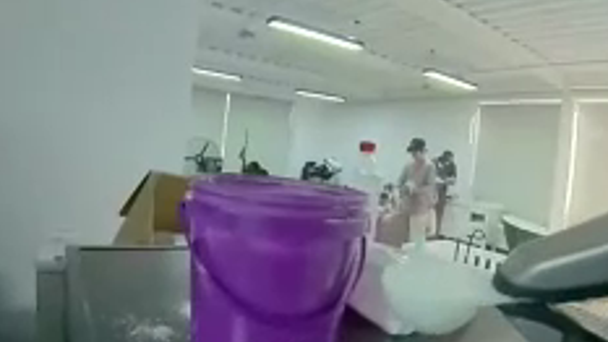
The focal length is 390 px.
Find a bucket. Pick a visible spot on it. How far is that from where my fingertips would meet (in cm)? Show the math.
Where the fingertips would meet: at (298, 338), depth ≈ 11.0 cm
Bucket: at (275, 264), depth ≈ 28.1 cm
Ahead = object depth - fingertip depth = 28.1 - 11.0 = 17.1 cm
Right of the fingertips ≈ -0.6 cm
Down from the fingertips ≈ 2.5 cm
Distance = sqrt(ahead^2 + right^2 + down^2) = sqrt(17.1^2 + (-0.6)^2 + 2.5^2) = 17.3 cm
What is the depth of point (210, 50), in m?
5.017
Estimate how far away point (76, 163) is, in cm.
146.4
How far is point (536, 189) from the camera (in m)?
4.812
